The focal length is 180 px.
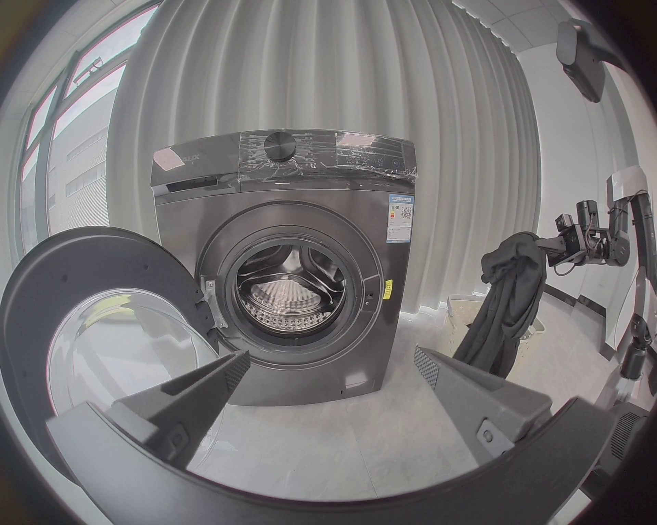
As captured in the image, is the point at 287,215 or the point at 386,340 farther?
the point at 386,340

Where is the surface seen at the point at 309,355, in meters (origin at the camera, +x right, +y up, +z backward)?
(-0.053, -0.269, -0.476)

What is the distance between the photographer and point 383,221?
0.376 m

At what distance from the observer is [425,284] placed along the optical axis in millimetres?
1084

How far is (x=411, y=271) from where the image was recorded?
100.9cm

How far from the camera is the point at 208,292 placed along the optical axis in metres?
0.363

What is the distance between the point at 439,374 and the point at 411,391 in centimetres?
75.7

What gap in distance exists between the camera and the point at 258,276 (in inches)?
26.50

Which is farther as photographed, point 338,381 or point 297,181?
point 338,381

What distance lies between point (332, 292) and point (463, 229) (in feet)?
3.197

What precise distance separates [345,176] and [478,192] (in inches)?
47.46

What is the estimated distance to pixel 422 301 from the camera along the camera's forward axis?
1.125 m

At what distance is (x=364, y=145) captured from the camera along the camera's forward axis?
1.044 ft

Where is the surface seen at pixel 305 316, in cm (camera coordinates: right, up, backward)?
(-7.8, -18.4, -58.8)

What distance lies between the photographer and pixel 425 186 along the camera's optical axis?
2.736ft

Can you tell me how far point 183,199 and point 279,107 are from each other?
648 millimetres

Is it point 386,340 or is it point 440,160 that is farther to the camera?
point 440,160

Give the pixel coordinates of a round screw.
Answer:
(487, 435)
